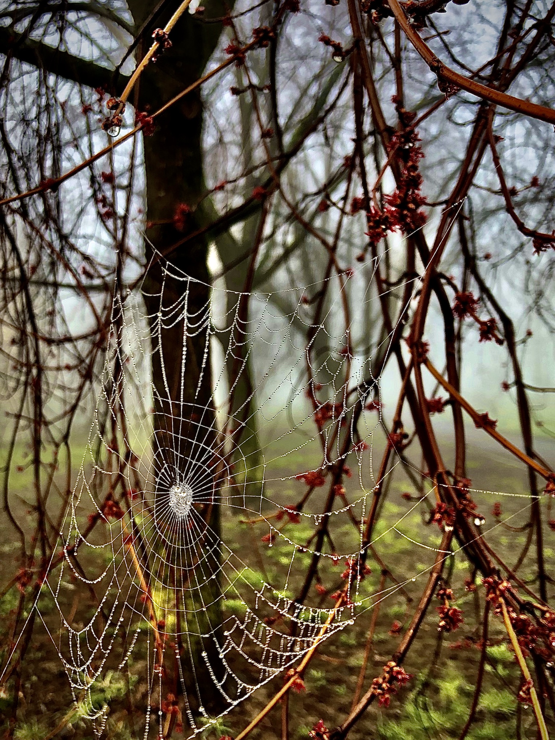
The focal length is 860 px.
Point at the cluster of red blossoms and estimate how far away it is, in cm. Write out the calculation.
Location: (405, 190)
Edges: (360, 259), (413, 113)
Size in the image = √((413 − 360)² + (259 − 113)²) = 155 px
True size ≈ 8.3 cm
Depth = focal length × true size ÷ size in the image = 860 × 8.3 ÷ 155 = 46.1 cm
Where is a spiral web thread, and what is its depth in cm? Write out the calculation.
Location: (196, 482)
Edges: (144, 734), (288, 290)
Size in the image = √((288 − 144)² + (734 − 290)²) = 467 px
True size ≈ 31.3 cm
Depth = focal length × true size ÷ size in the image = 860 × 31.3 ÷ 467 = 57.6 cm
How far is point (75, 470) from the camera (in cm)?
64.9
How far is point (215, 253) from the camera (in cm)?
58.2
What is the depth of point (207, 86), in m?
0.587
